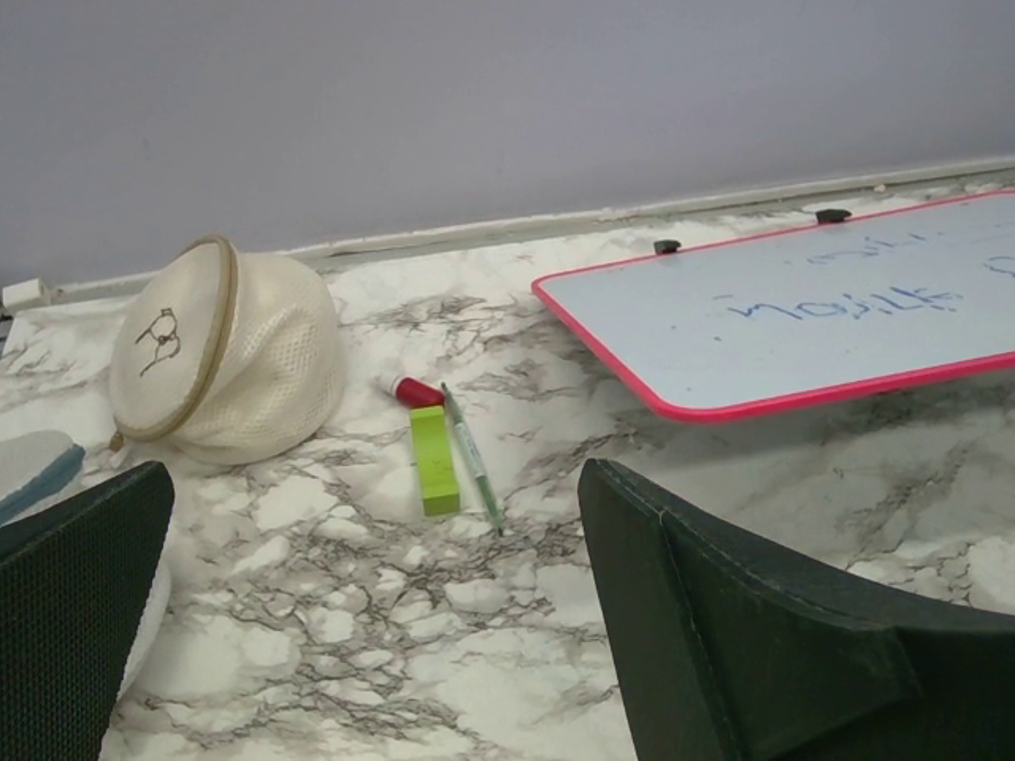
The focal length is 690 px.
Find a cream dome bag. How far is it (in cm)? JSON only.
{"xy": [225, 384], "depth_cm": 45.3}
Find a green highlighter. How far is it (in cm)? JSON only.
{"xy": [441, 495], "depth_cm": 46.1}
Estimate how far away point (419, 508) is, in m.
0.478
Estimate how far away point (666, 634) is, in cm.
10.3
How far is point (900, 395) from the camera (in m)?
0.504
